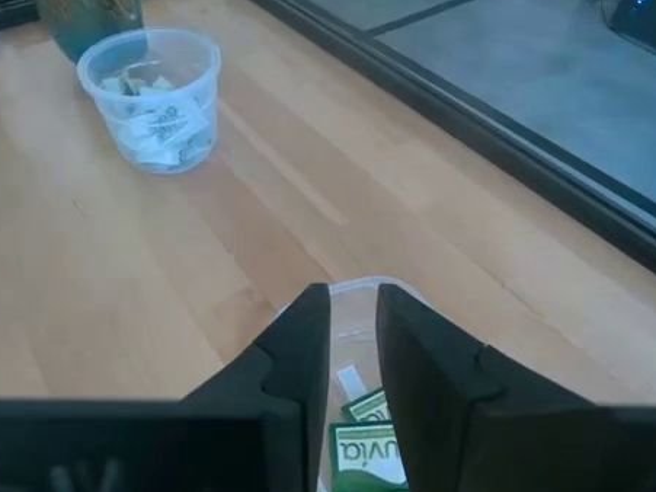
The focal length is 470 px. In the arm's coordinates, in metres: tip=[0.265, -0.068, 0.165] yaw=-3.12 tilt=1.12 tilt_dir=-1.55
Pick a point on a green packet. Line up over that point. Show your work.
Green packet: pixel (370, 476)
Where the gripper would land: below the picture
Offset right in the picture ≈ 0.021 m
Offset up in the picture ≈ 0.013 m
Picture right, in the arm's axes = (cos(yaw), sin(yaw)) = (cos(-3.12), sin(-3.12)) = (-1.000, -0.022)
Picture up, in the arm's axes = (-sin(yaw), cos(yaw)) = (0.022, -1.000)
Move = offset right × picture right + offset up × picture up = 0.021 × (-1.000, -0.022) + 0.013 × (0.022, -1.000) = (-0.021, -0.013) m
New position = tip + move = (0.265, -0.068) + (-0.021, -0.013) = (0.244, -0.081) m
Length of the move = √((-0.021)² + (-0.013)²) = 0.025 m
Lined up to begin with (within 0.02 m)? 0.025 ≥ 0.02, so no
